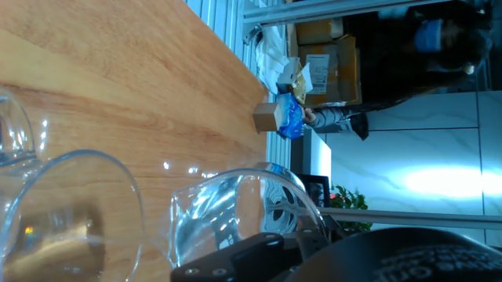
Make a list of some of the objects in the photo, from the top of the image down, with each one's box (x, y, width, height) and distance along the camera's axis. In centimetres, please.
small brown cardboard box: [296, 18, 48, 27], 114.5 cm
large cardboard box: [299, 36, 63, 72], 117.6 cm
clear drinking glass: [0, 89, 144, 192], 33.0 cm
blue plastic package: [278, 93, 26, 46], 99.6 cm
small brown cardboard box: [253, 103, 30, 29], 78.2 cm
green potted plant: [331, 185, 42, 47], 223.0 cm

